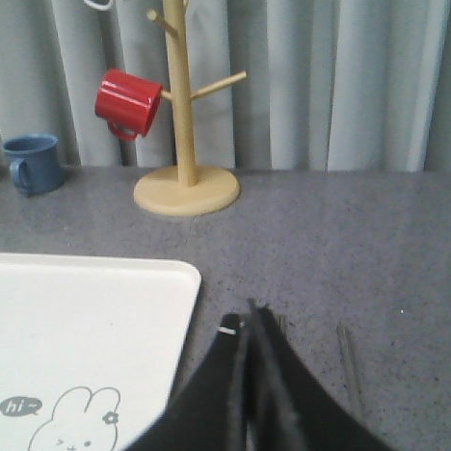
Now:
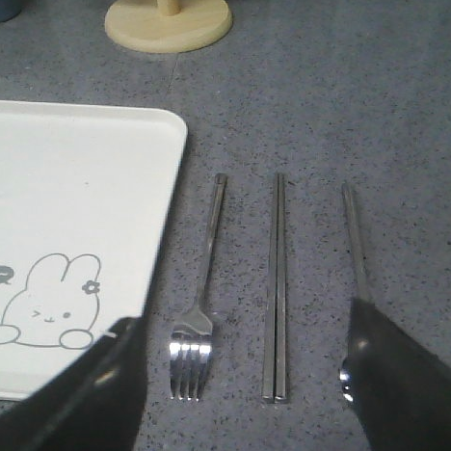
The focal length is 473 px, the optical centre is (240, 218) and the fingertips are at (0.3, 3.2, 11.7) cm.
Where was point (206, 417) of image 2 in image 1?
out of view
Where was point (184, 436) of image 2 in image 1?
out of view
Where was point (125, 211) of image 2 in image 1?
[144, 348]
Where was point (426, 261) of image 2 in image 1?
[416, 395]
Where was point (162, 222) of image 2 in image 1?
[176, 358]
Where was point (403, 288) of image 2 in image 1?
[396, 420]
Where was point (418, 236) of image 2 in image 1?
[407, 372]
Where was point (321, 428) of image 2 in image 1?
out of view
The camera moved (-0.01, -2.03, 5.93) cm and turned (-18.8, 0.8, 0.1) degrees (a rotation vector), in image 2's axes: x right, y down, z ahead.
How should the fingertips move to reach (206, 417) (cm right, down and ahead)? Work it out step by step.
Match in image 1: out of view, so can't triangulate
Depth ≈ 26.6 cm
Right of the camera = (x - centre x) * depth / focal length = (206 - 240) * 26.6 / 473 = -1.9 cm
Down from the camera = (y - centre y) * depth / focal length = (417 - 218) * 26.6 / 473 = 11.2 cm
From the fingertips = (right, down, depth) - fingertips = (-1.9, 11.2, 26.6) - (0.3, 3.2, 11.7) = (-2.2, 8.0, 14.9) cm
Between the fingers? no
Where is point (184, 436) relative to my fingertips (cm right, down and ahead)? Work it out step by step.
Match in image 1: out of view, so can't triangulate
Depth ≈ 26.0 cm
Right of the camera = (x - centre x) * depth / focal length = (184 - 240) * 26.0 / 473 = -3.1 cm
Down from the camera = (y - centre y) * depth / focal length = (436 - 218) * 26.0 / 473 = 12.0 cm
From the fingertips = (right, down, depth) - fingertips = (-3.1, 12.0, 26.0) - (0.3, 3.2, 11.7) = (-3.4, 8.8, 14.3) cm
Between the fingers? no
